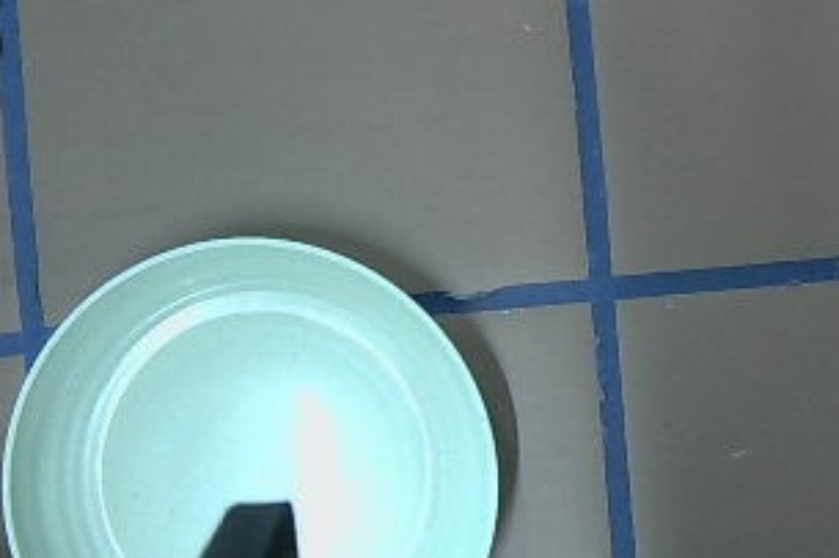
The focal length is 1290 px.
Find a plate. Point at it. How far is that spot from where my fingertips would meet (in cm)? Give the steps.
Where the fingertips would meet: pixel (684, 528), depth ≈ 15.9 cm
Plate: pixel (257, 482), depth ≈ 52.9 cm
Forward = object depth - fingertip depth = 52.9 - 15.9 = 37.0 cm
Right of the fingertips ≈ -14.9 cm
Down from the fingertips ≈ 7.1 cm
Total distance = sqrt(forward^2 + right^2 + down^2) = sqrt(37.0^2 + (-14.9)^2 + 7.1^2) = 40.5 cm
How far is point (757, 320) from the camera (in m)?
0.535
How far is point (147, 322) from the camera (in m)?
0.525
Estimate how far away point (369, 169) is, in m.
0.537
